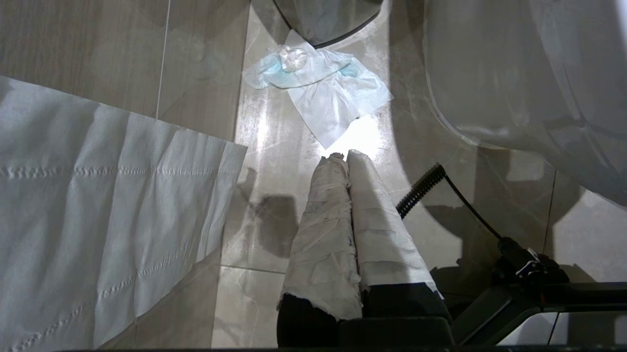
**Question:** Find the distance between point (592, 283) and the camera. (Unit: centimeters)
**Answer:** about 41.8 cm

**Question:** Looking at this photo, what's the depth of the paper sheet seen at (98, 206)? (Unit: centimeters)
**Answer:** about 11.5 cm

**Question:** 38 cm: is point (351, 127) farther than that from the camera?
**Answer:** yes

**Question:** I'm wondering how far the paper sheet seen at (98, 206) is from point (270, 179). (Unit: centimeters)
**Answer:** about 48.0 cm

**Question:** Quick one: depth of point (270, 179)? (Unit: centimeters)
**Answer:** about 59.5 cm

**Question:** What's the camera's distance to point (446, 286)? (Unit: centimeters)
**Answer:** about 61.6 cm

